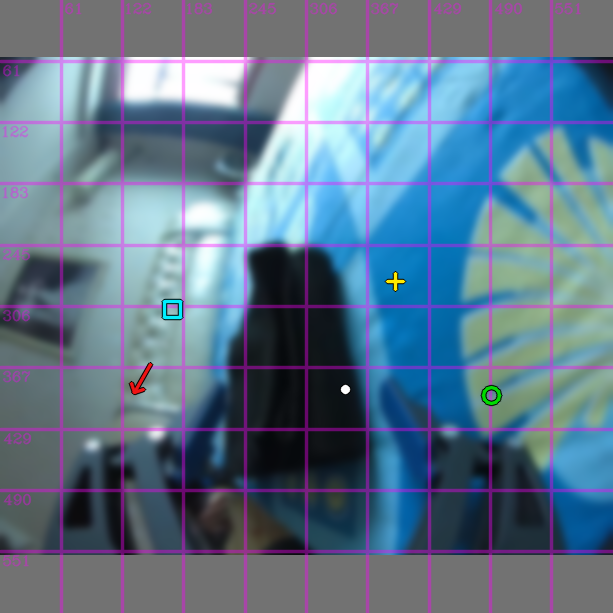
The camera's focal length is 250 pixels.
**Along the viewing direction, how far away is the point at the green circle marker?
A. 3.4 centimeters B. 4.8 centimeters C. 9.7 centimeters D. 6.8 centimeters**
D

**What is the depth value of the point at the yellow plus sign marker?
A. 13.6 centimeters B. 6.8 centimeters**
A

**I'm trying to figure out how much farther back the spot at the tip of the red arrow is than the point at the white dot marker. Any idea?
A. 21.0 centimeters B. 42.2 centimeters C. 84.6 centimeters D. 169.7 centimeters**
C

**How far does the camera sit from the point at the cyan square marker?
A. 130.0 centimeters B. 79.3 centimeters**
A

